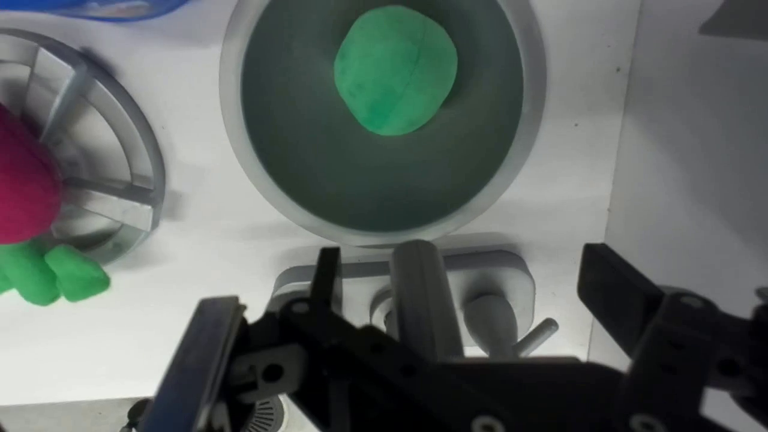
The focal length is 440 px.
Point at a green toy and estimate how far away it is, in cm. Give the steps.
Pixel: (396, 68)
Opposite edges: (343, 39), (443, 102)
Span in pixels = √((443 − 343)² + (102 − 39)²) = 118 px
Actual span ≈ 5.8 cm
Distance = focal length × actual span ÷ span in pixels = 440 × 5.8 ÷ 118 = 21.6 cm
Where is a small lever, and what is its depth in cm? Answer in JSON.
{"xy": [495, 321], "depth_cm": 23.6}
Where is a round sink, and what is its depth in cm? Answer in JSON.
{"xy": [384, 191], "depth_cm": 24.8}
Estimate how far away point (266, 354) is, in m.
0.110
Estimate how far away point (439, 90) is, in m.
0.223
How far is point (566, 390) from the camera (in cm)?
8.8
